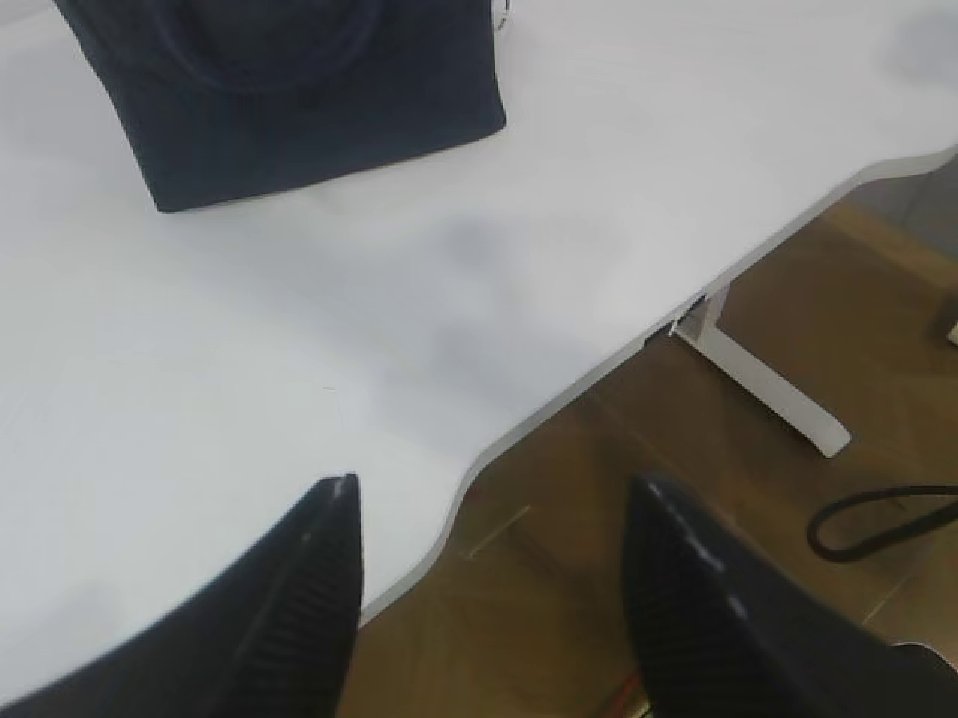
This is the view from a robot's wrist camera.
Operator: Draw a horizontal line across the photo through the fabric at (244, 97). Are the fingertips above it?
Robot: no
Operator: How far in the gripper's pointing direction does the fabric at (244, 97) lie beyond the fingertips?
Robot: 12.0 inches
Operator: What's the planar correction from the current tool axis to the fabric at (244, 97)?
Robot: 5.0 inches to the left / 1.9 inches up
